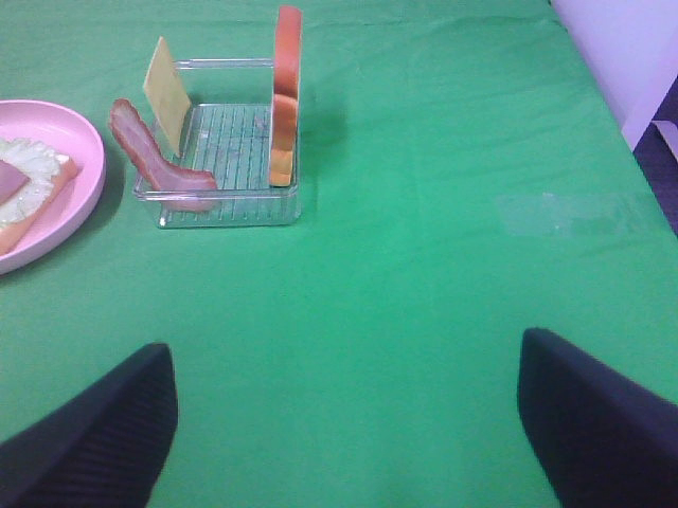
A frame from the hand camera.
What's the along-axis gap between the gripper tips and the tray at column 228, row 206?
32.4 centimeters.
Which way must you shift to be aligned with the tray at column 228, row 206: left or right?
Left.
